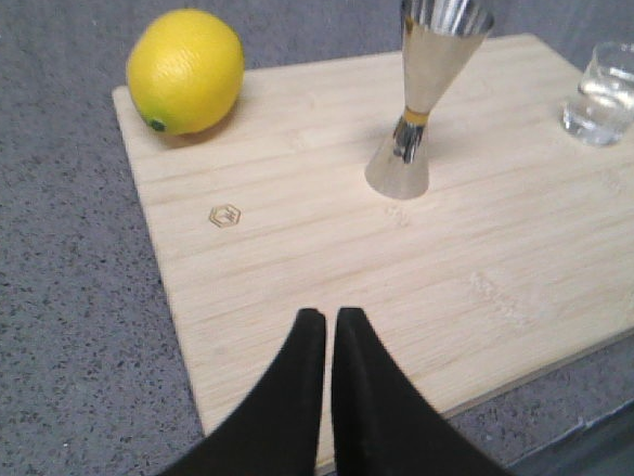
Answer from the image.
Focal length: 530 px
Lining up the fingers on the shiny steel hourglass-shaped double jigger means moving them 0.052 m to the right and 0.042 m up.
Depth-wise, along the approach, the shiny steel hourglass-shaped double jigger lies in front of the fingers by 0.166 m.
